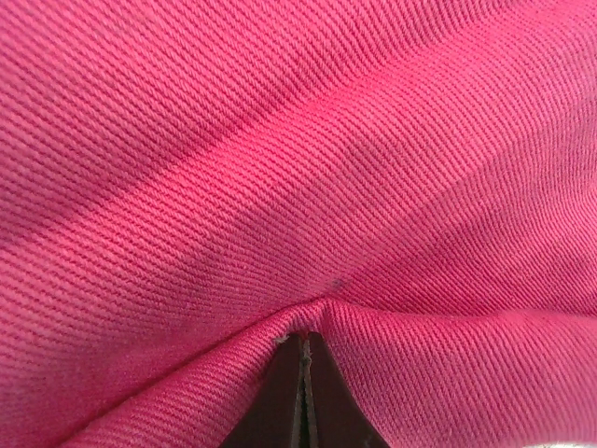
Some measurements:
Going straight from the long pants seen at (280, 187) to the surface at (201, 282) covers 2.5 centimetres.
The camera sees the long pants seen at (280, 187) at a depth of 7.3 centimetres.
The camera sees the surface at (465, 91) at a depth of 8.0 centimetres.
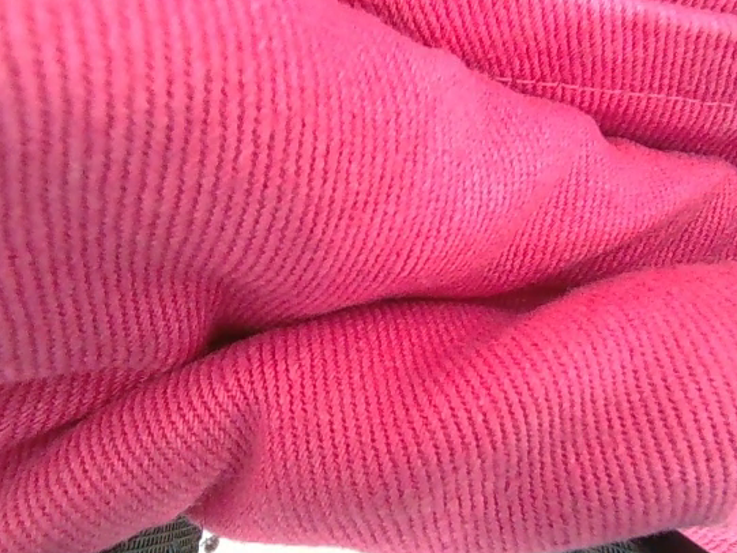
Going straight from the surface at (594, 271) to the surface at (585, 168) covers 1.5 centimetres.
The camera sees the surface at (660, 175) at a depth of 7.6 centimetres.
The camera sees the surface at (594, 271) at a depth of 7.7 centimetres.
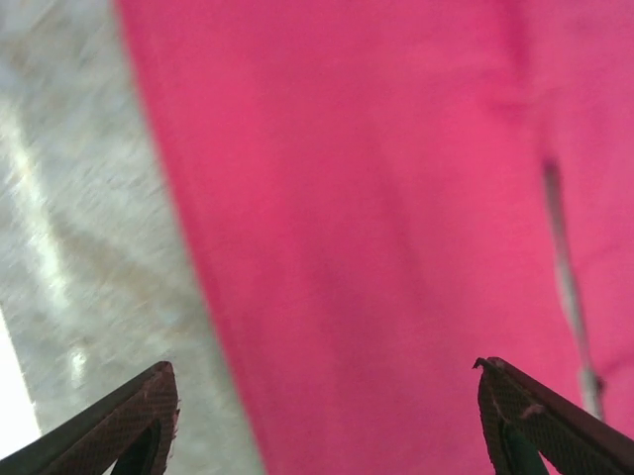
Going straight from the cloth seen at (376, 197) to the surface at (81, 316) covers 14.6 centimetres.
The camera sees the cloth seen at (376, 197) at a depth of 20.7 centimetres.
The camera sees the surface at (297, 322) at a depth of 18.9 centimetres.
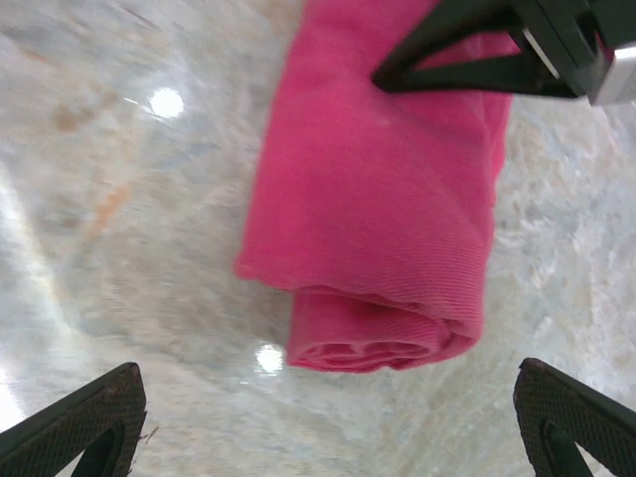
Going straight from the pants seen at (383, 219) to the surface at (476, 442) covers 18.7 centimetres.
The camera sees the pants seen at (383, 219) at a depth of 14.5 centimetres.
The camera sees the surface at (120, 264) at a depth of 17.8 centimetres.
